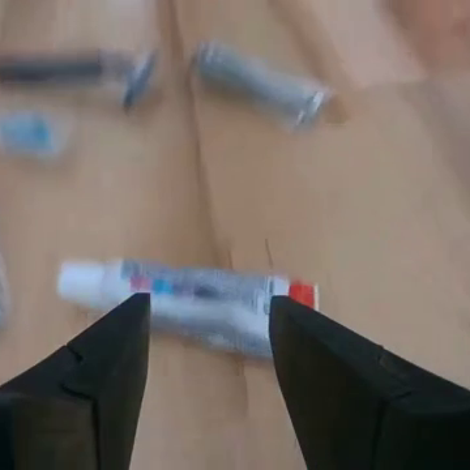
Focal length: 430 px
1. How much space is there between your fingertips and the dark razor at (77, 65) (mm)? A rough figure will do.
~223mm.
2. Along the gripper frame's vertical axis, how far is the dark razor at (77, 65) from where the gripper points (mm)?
Up by 63mm.
